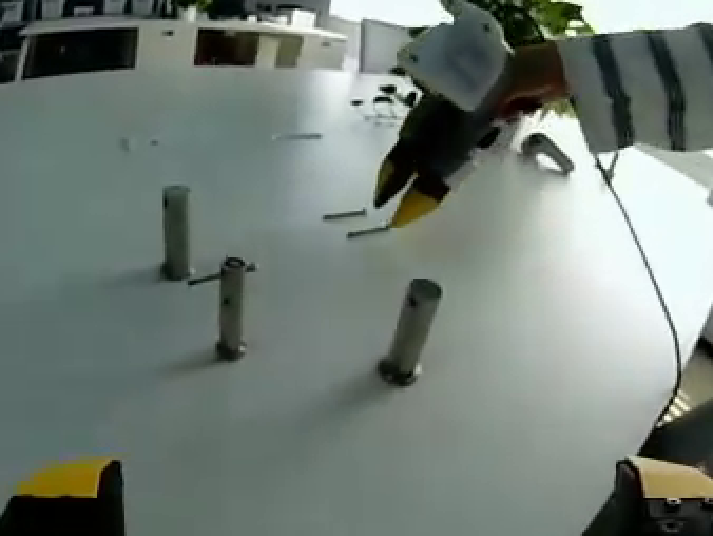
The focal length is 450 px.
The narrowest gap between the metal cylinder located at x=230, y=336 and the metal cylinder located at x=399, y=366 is 3 in.
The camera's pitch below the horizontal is 32 degrees.
